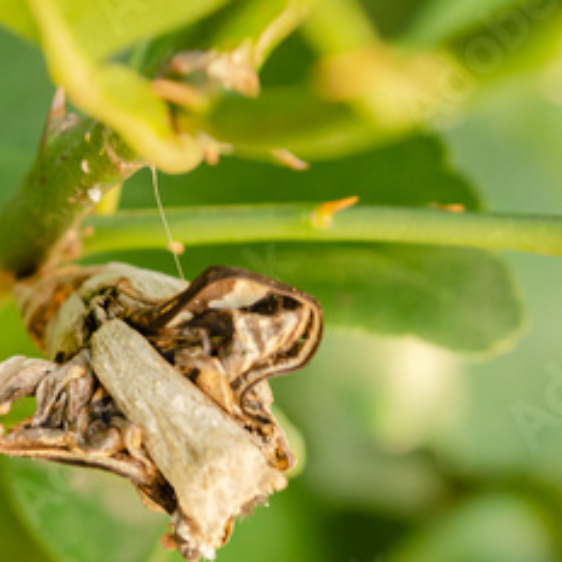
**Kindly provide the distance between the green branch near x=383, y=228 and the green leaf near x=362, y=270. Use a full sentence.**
As the crow flies, the green branch near x=383, y=228 to the green leaf near x=362, y=270 is 20 mm.

